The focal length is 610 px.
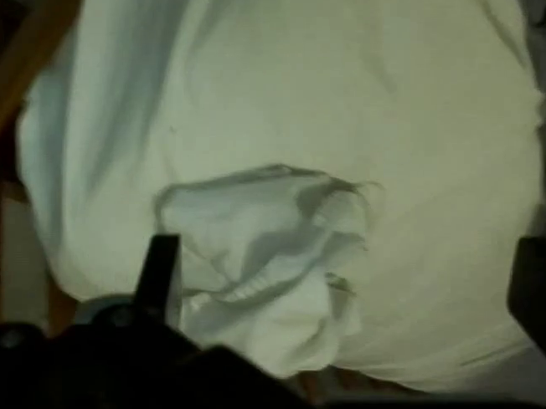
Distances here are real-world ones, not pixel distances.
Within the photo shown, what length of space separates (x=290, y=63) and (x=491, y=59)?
0.170 meters

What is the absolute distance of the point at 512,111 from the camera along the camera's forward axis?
0.555 metres

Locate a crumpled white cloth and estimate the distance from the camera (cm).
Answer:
[265, 260], 48.8 cm

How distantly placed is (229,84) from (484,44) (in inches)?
8.19

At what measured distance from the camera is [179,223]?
19.37 inches

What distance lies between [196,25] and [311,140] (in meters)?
0.133

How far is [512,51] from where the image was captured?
20.32 inches

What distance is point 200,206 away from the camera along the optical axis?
1.617 ft

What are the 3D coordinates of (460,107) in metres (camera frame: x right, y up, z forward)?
(0.159, 0.083, 0.536)

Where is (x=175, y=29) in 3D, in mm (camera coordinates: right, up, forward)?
(-73, 131, 451)

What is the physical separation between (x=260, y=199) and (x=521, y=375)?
28.13 inches

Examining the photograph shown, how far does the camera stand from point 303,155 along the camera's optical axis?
51.4cm

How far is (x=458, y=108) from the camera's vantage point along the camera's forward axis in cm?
53.7

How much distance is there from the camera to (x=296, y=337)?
495mm

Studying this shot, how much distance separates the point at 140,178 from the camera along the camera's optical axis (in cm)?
49.3
